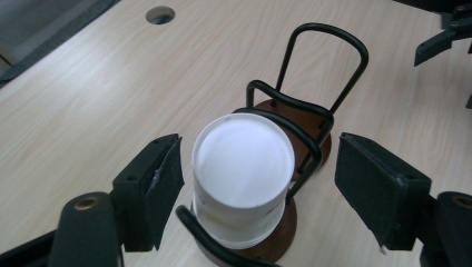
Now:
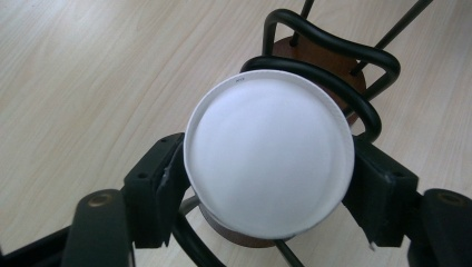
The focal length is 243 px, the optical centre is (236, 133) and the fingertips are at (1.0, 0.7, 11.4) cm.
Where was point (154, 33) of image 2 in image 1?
[164, 95]
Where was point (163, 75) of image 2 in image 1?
[169, 126]
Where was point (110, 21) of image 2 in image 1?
[131, 85]
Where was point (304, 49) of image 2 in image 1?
[282, 109]
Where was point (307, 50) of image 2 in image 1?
[284, 110]
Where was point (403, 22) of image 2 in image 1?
[345, 90]
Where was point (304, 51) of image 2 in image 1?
[282, 110]
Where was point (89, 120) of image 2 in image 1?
[105, 160]
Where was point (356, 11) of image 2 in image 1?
[322, 82]
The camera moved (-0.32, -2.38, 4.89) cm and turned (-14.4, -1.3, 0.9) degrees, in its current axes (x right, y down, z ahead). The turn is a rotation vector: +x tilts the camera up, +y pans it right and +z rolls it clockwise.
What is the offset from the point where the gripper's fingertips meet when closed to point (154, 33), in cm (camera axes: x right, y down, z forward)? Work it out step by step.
In image 1: (164, 95)
Lens distortion: small, but the shift is too small to rely on once the turn is undone
Depth by eye ≈ 25.3 cm
Right of the camera = (x - centre x) * depth / focal length = (154 - 236) * 25.3 / 243 = -8.5 cm
Down from the camera = (y - centre y) * depth / focal length = (33 - 133) * 25.3 / 243 = -10.4 cm
Offset = (right, down, depth) - fingertips = (-8.5, -10.4, 25.3) - (1.0, 0.7, 11.4) = (-9.5, -11.1, 13.9) cm
If I closed now, would that point be between the fingertips? no
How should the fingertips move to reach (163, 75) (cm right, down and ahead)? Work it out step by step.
In image 1: (169, 126)
Lens distortion: small, but the shift is too small to rely on once the turn is undone
Depth by eye ≈ 24.2 cm
Right of the camera = (x - centre x) * depth / focal length = (163 - 236) * 24.2 / 243 = -7.3 cm
Down from the camera = (y - centre y) * depth / focal length = (75 - 133) * 24.2 / 243 = -5.8 cm
Offset = (right, down, depth) - fingertips = (-7.3, -5.8, 24.2) - (1.0, 0.7, 11.4) = (-8.3, -6.5, 12.8) cm
If I closed now, would that point be between the fingertips? no
